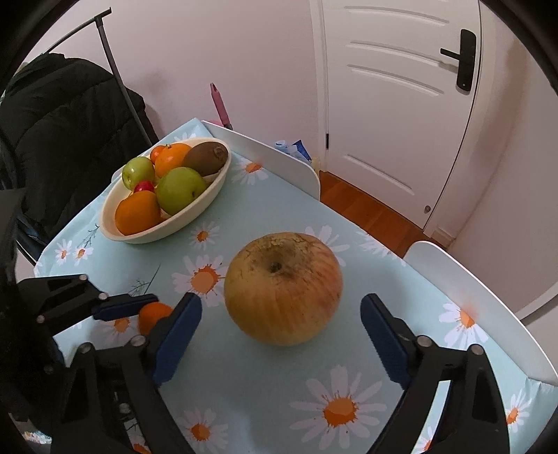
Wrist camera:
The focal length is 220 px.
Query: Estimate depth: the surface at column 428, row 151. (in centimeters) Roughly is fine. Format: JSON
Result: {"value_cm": 75}
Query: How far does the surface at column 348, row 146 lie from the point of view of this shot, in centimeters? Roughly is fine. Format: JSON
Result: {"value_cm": 112}
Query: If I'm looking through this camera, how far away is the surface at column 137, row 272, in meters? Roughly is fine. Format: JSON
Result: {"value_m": 0.19}
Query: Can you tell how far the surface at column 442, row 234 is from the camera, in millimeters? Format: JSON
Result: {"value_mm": 918}
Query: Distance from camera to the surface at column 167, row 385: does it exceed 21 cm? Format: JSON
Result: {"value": false}
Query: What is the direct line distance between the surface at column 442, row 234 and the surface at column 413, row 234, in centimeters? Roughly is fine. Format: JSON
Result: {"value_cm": 17}
